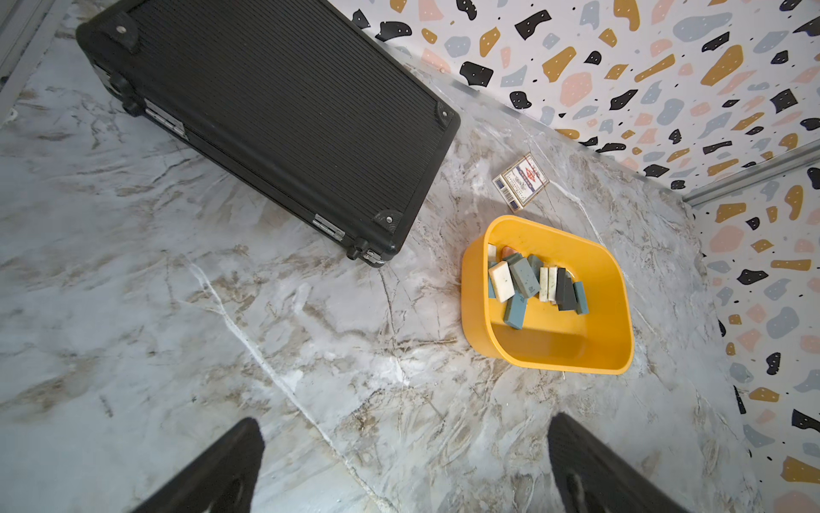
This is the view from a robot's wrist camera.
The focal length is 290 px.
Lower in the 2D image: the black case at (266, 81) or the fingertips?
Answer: the fingertips
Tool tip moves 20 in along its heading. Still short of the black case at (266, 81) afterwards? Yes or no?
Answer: no
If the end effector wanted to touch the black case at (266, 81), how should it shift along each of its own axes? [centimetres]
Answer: left by 13 cm / up by 11 cm / forward by 25 cm
